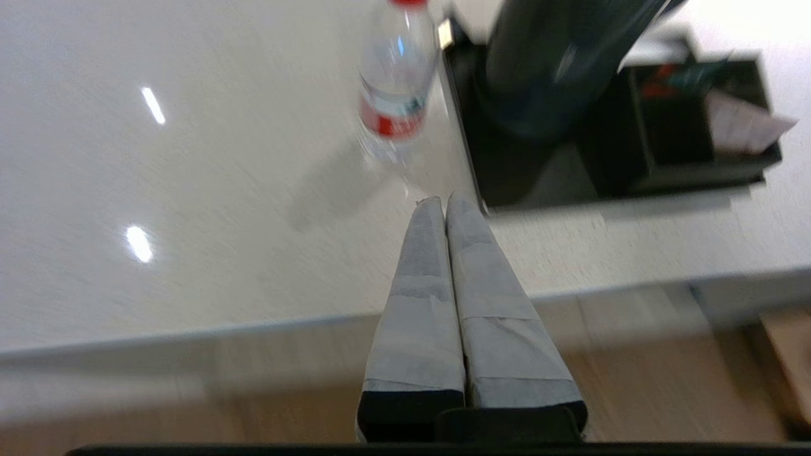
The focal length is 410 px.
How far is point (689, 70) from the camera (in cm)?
43.2
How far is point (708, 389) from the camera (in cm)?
126.3
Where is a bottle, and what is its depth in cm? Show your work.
Pixel: (401, 46)
Endpoints: (359, 74), (430, 84)
Apparent size = √((430 - 359)² + (84 - 74)²) = 72 px
Actual size ≈ 6.0 cm
Distance = focal length × actual size / apparent size = 410 × 6.0 / 72 = 34.2 cm
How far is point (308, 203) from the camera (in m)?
0.430
